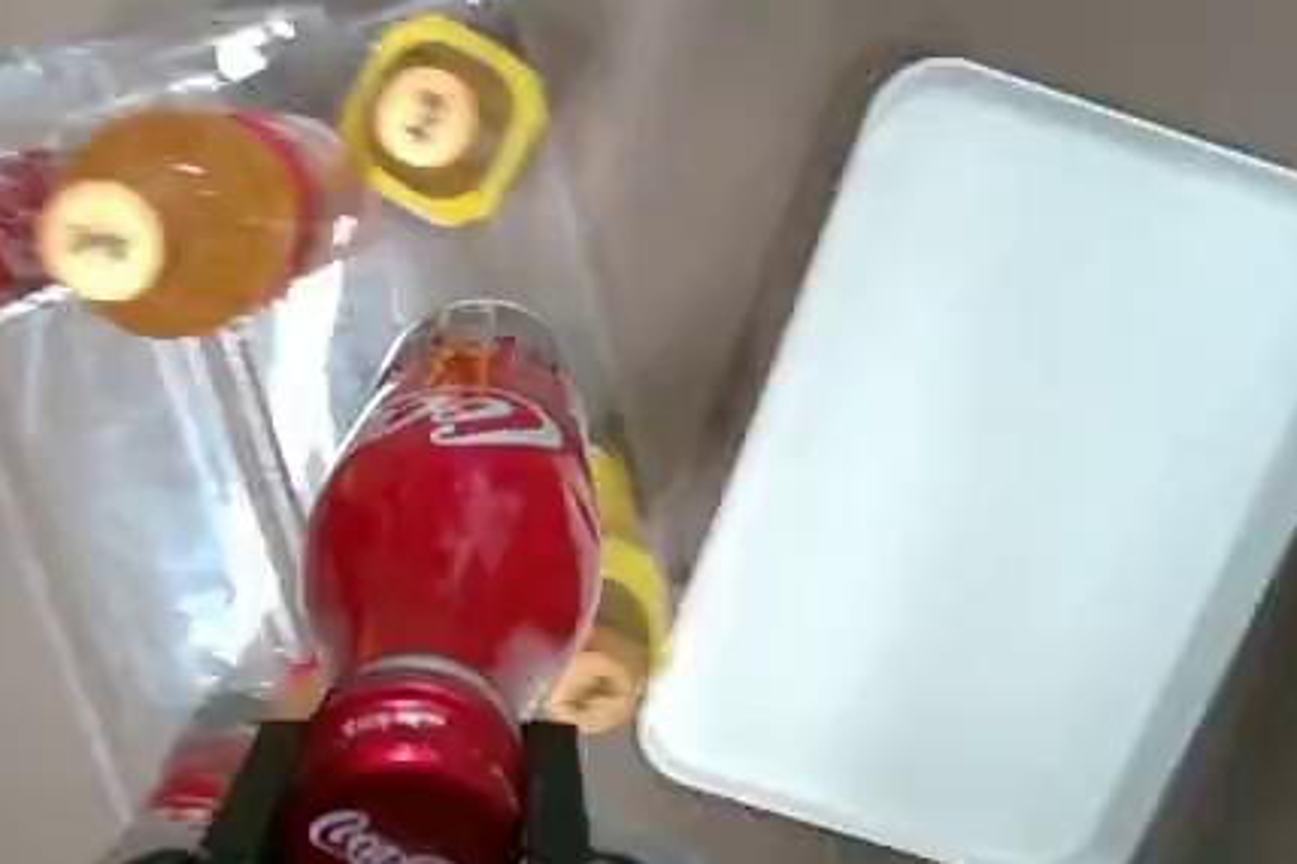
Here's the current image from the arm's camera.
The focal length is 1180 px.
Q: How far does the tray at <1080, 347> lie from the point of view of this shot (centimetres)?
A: 56 centimeters from the camera.
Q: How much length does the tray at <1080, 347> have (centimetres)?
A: 38 centimeters end to end.
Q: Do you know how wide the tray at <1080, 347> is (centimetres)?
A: About 27 centimeters, judging by the image.
